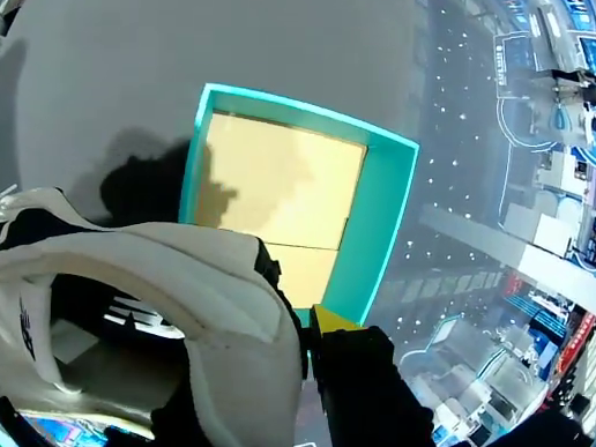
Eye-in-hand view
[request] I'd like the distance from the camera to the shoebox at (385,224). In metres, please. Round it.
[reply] Around 0.37 metres.
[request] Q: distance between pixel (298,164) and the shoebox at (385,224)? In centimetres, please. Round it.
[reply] Around 17 centimetres.
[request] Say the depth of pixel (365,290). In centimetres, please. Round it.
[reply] Around 39 centimetres.
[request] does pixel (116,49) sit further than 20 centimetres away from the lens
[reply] Yes.
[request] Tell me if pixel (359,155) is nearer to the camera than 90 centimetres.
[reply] Yes.
